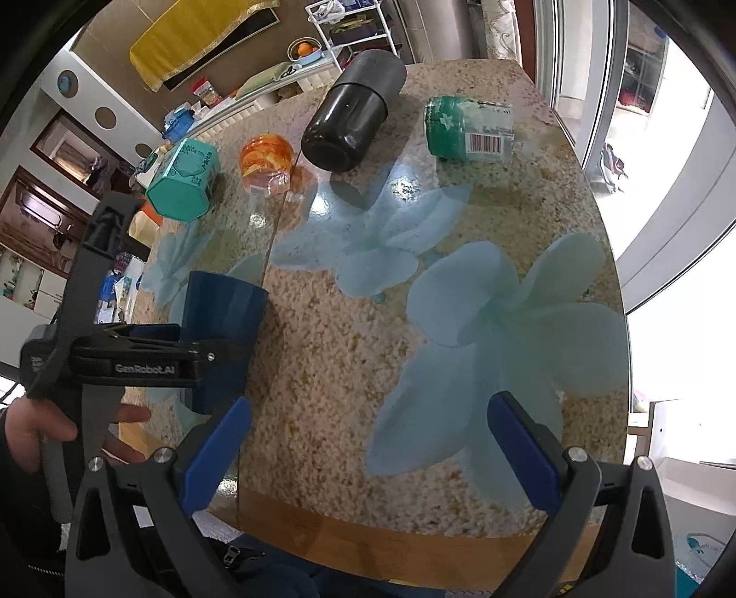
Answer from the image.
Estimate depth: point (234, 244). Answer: 30.5 cm.
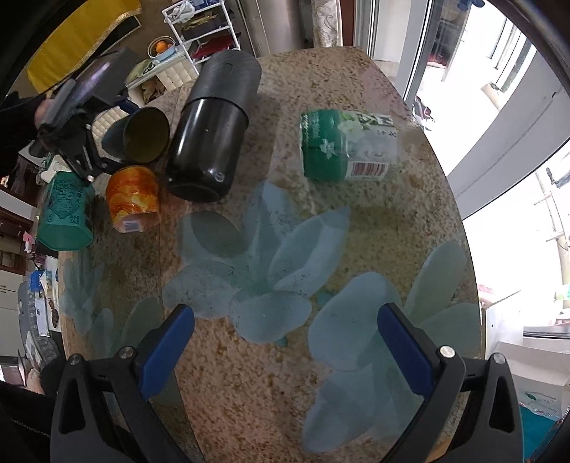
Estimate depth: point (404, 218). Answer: 18.5 cm.
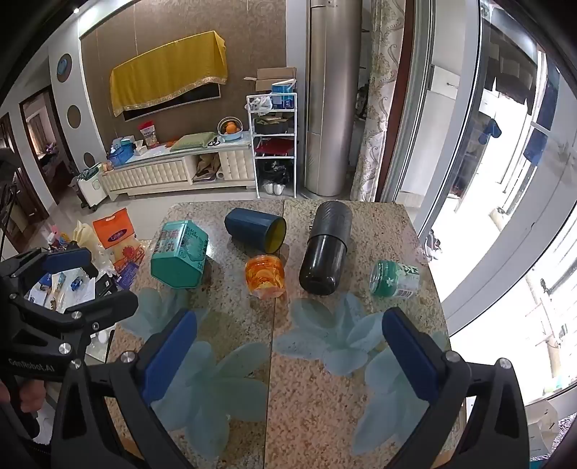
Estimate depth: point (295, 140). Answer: 141.6 cm.
